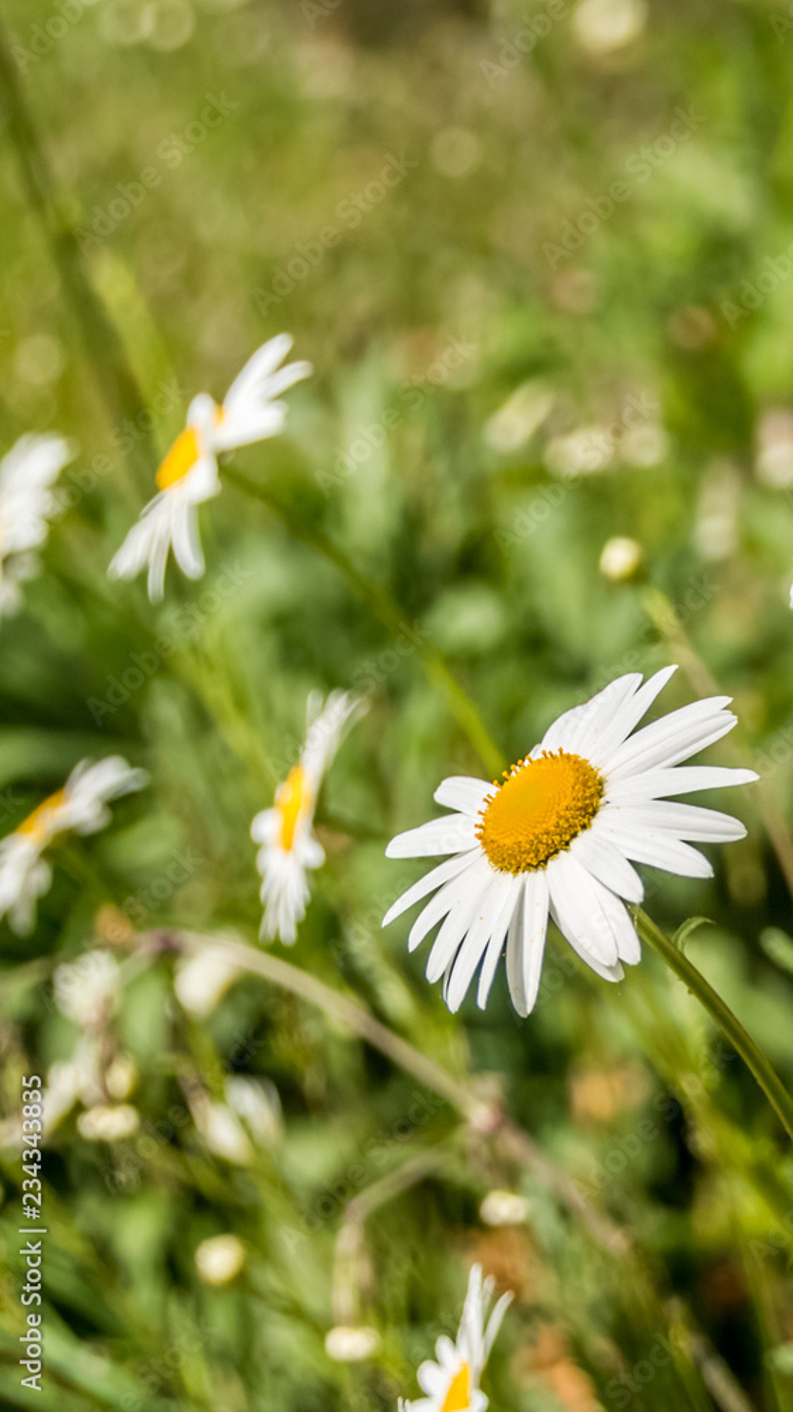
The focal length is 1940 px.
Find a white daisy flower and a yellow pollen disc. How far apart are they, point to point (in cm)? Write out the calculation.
White daisy flower: pixel (566, 842), depth ≈ 24.1 cm
Yellow pollen disc: pixel (539, 811), depth ≈ 24.4 cm
Gap in the image plane ≈ 0.5 cm
Depth gap = 24.4 - 24.1 = 0.3 cm
Total distance = √(gap in the image plane² + depth gap²) = √(0.5² + 0.3²) = 0.6 cm
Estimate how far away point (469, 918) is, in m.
0.242
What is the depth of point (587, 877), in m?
0.233
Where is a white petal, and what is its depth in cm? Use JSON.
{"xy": [676, 782], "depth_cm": 23.1}
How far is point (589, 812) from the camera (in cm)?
24.2
